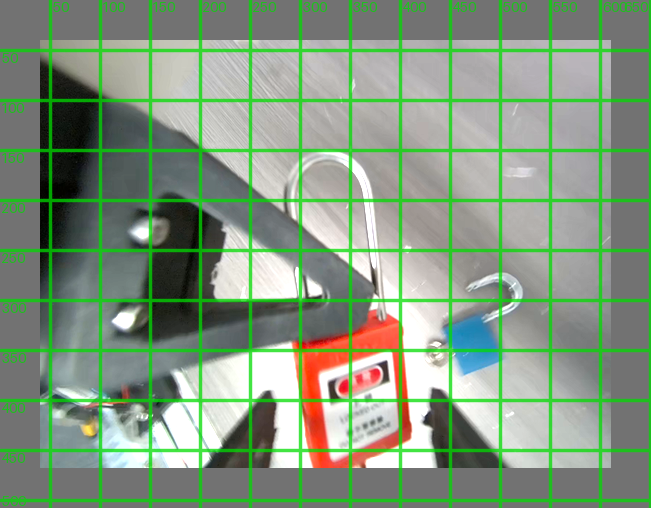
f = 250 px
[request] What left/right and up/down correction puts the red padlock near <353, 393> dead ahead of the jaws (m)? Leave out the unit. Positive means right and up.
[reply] 0.001, 0.011
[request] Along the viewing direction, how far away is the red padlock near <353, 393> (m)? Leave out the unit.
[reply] 0.085
